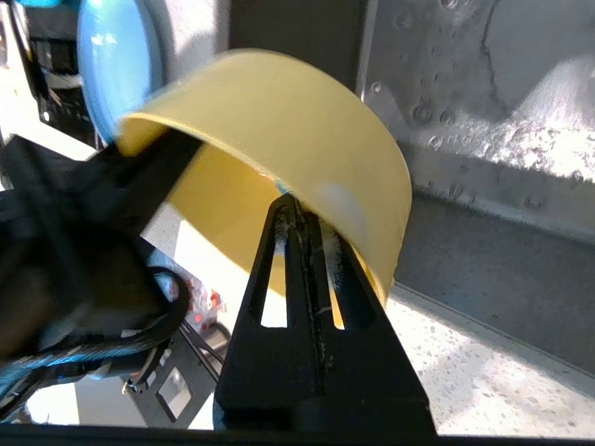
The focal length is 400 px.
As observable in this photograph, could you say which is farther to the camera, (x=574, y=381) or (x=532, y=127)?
(x=532, y=127)

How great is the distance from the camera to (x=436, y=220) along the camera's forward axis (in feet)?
1.37

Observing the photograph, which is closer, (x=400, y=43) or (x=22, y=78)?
(x=400, y=43)

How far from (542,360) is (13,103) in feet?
3.60

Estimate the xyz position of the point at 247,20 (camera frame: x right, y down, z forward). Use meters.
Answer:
(-0.047, -0.188, 0.367)

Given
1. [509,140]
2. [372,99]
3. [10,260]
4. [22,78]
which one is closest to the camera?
[10,260]

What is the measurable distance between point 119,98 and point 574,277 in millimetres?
522

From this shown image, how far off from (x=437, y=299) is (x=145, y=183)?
0.21 m

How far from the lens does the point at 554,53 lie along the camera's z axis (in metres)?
0.36

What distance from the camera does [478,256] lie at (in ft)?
1.13

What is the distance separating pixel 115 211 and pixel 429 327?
8.16 inches

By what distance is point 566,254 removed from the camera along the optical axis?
35.9 centimetres

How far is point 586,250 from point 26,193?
1.388 feet

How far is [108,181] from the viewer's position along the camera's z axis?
0.17 meters

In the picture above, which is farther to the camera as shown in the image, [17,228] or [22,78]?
[22,78]

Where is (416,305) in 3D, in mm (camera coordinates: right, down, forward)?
(79, 55, 275)

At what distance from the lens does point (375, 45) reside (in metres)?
0.47

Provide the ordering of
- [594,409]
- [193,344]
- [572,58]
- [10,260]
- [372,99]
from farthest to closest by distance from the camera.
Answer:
[193,344], [372,99], [572,58], [594,409], [10,260]

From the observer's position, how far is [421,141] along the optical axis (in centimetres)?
46.3

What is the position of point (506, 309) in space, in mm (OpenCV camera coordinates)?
(138, 58, 277)

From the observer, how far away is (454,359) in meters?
0.26

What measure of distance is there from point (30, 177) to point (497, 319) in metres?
0.28

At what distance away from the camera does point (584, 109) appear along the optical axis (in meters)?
0.36
